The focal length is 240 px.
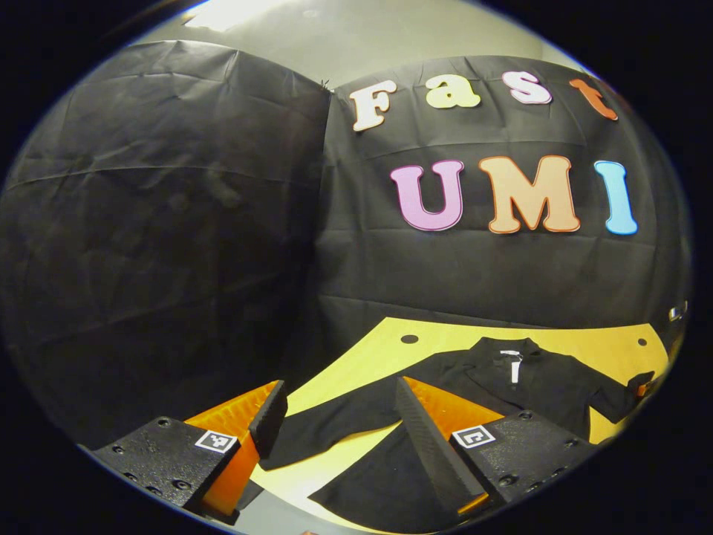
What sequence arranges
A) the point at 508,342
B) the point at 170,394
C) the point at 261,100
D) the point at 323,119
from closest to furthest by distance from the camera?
the point at 170,394 → the point at 508,342 → the point at 261,100 → the point at 323,119

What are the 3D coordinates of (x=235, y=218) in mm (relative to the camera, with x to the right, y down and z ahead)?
(-351, -167, 611)

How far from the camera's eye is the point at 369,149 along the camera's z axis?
96.6cm

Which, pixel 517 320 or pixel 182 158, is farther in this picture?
pixel 517 320

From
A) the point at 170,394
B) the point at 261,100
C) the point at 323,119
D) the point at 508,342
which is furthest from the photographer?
the point at 323,119

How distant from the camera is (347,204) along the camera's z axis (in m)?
1.057

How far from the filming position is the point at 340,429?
1.020 feet

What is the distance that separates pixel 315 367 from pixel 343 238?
2.365 ft

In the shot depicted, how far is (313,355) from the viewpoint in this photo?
103.4 cm

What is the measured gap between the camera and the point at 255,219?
2.250ft

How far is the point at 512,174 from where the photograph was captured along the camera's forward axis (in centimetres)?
63.6

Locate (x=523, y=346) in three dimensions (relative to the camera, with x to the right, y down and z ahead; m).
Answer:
(0.454, 0.236, 0.482)

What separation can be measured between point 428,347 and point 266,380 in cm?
56.2

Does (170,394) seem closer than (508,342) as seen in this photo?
Yes

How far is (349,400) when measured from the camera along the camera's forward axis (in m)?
0.394

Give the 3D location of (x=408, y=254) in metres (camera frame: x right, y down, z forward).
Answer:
(0.205, -0.058, 0.914)

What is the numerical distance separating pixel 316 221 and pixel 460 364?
902 millimetres

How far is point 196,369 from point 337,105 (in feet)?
4.928

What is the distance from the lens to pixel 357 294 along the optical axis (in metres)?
1.037

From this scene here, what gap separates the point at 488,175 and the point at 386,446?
3.020 feet

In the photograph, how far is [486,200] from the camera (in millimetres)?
721

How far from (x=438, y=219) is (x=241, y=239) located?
0.691 meters
